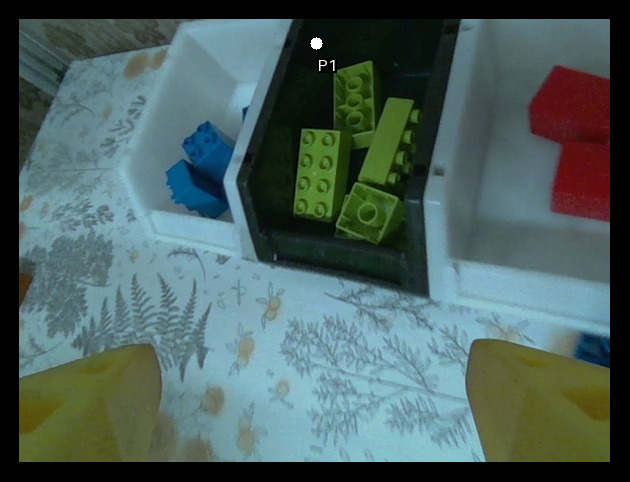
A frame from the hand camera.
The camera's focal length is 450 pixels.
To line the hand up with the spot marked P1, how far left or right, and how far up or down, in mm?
7 mm to the right, 30 mm up
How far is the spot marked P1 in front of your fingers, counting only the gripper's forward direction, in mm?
277 mm
